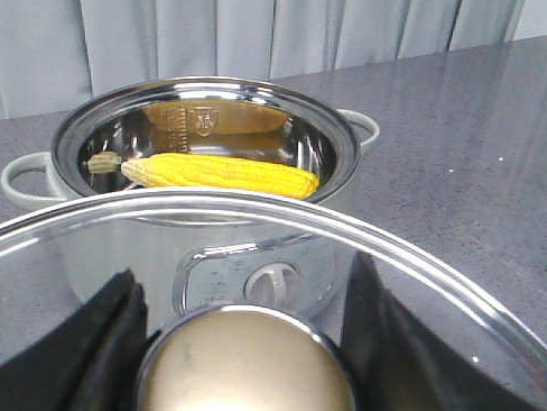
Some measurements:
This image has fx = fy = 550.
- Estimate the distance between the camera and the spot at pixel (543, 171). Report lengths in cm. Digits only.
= 68.4
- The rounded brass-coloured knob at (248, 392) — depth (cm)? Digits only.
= 9.1
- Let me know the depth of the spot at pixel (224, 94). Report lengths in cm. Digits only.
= 52.0
